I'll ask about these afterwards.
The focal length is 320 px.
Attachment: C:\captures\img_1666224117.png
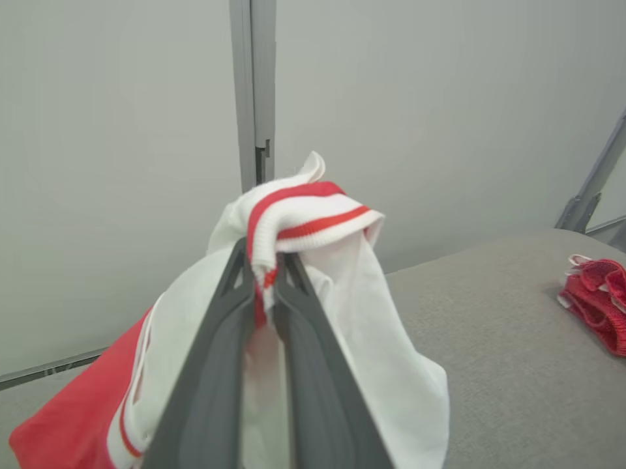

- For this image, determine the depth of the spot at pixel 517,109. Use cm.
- approximately 80.6 cm
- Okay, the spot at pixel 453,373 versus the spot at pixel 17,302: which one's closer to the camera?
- the spot at pixel 453,373
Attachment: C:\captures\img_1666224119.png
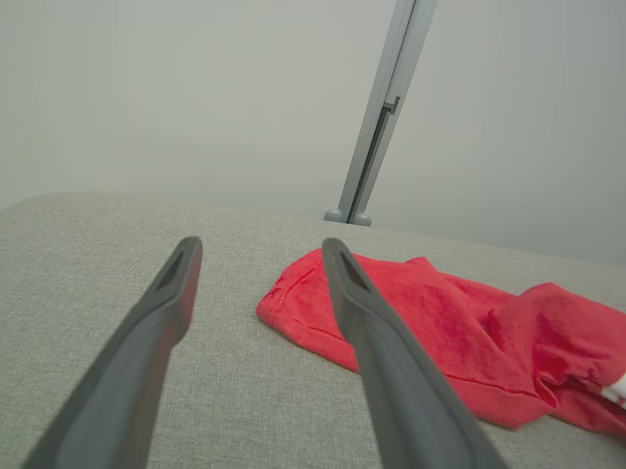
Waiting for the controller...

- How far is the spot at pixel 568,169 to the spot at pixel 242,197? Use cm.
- approximately 73.1 cm
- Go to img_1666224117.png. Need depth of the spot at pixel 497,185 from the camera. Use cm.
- approximately 93.3 cm
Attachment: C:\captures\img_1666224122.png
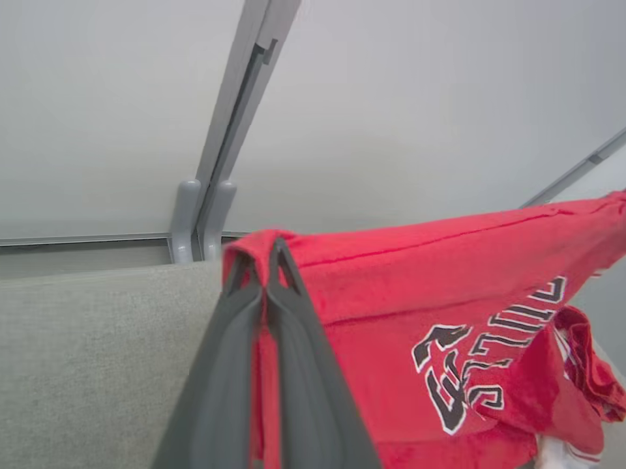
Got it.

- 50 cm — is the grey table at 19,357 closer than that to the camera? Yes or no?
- yes
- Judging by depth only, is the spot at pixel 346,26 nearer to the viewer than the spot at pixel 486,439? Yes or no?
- no
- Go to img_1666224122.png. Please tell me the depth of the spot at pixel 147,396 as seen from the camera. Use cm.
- approximately 23.2 cm
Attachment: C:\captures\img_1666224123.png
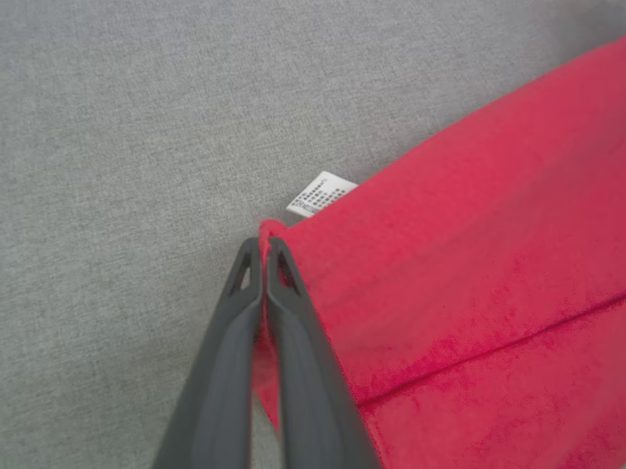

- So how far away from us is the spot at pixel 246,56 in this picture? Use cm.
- approximately 19.0 cm
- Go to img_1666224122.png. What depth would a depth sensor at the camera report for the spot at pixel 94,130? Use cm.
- approximately 42.8 cm
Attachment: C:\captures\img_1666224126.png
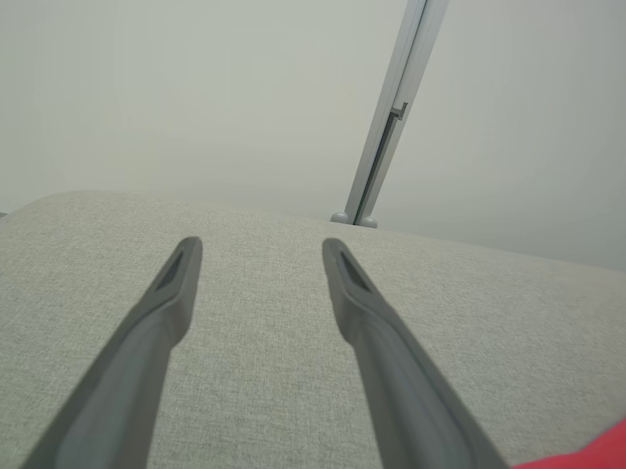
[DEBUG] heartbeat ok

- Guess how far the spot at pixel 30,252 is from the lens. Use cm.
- approximately 28.5 cm
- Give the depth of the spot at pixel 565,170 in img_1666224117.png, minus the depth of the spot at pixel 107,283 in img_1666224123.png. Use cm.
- 88.0 cm
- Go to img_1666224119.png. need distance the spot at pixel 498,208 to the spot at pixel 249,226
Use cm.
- approximately 65.3 cm
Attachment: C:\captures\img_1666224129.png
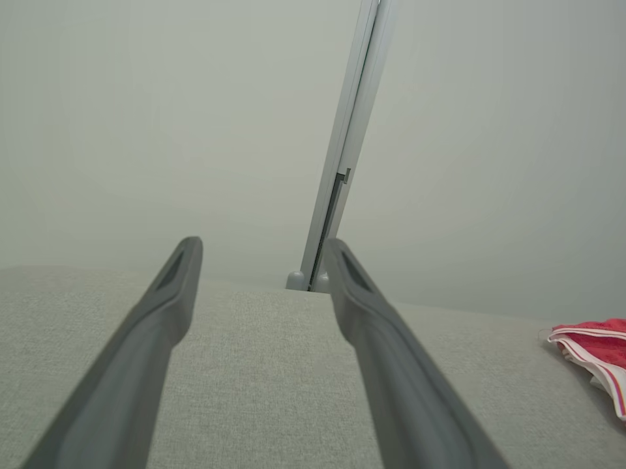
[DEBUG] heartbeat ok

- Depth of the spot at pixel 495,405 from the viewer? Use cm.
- approximately 33.7 cm
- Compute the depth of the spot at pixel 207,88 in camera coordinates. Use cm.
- approximately 62.3 cm
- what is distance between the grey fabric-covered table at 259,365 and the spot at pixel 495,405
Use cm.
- approximately 23.3 cm
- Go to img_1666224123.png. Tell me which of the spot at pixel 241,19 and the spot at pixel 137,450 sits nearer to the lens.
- the spot at pixel 137,450
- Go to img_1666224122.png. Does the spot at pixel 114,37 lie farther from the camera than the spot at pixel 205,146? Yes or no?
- no
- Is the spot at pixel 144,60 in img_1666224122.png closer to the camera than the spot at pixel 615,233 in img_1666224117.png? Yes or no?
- yes
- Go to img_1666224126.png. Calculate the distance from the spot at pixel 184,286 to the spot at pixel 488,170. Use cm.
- approximately 81.7 cm
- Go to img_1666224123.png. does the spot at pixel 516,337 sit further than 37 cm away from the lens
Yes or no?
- no
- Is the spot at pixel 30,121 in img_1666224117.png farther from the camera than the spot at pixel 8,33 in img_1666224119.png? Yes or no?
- no
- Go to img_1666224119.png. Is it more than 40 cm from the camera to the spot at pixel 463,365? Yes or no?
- no
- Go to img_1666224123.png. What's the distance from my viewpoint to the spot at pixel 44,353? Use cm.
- approximately 13.1 cm
